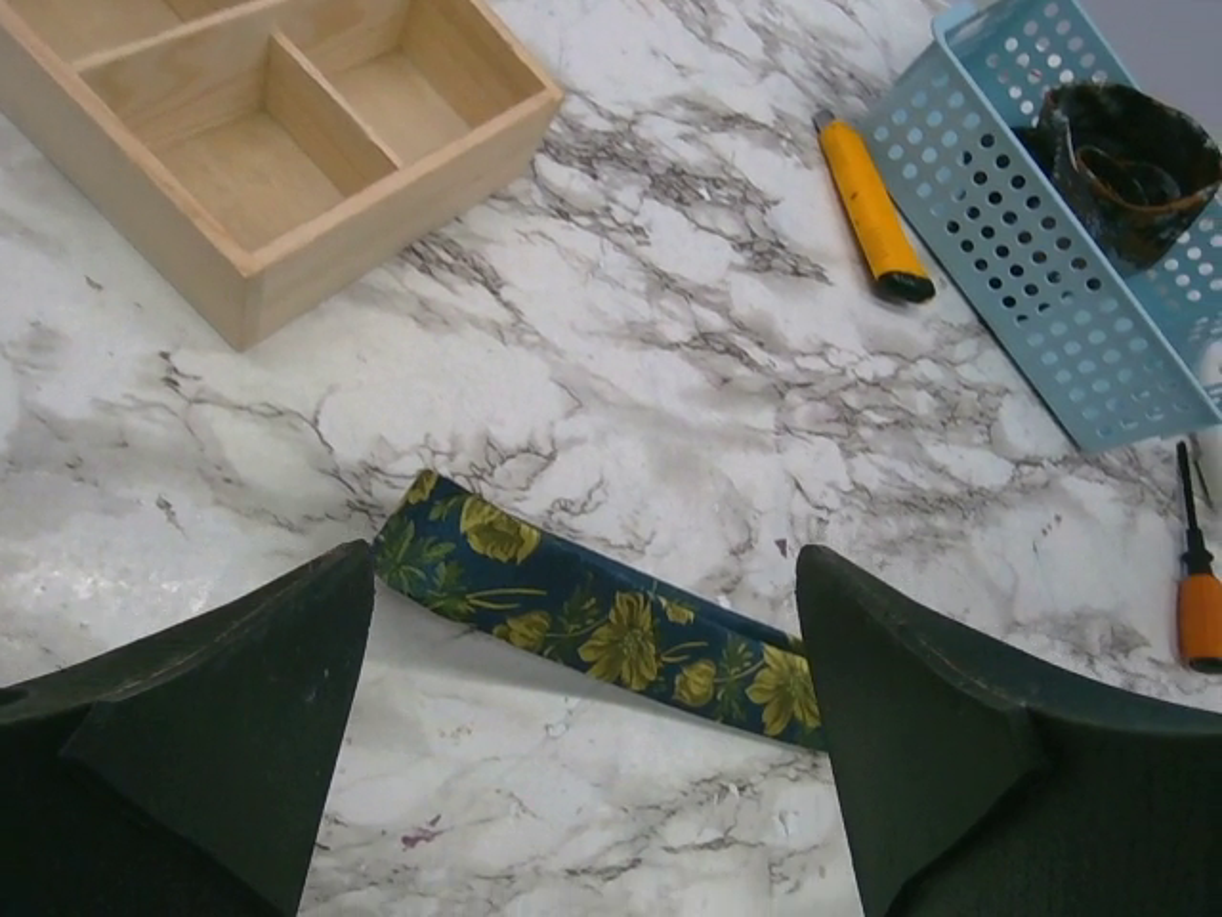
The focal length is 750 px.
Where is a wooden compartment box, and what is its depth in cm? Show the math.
Location: (270, 144)
Edges: (67, 174), (518, 174)
Size in pixels = 518 - 67 = 451 px
Physical size: about 17.0 cm
Distance from the camera = focal length * physical size / size in pixels = 750 * 17.0 / 451 = 28.3 cm
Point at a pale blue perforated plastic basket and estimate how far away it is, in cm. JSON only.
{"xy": [1110, 348], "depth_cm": 44.4}
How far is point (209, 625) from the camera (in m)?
0.100
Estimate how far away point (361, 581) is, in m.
0.143
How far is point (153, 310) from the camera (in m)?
0.260
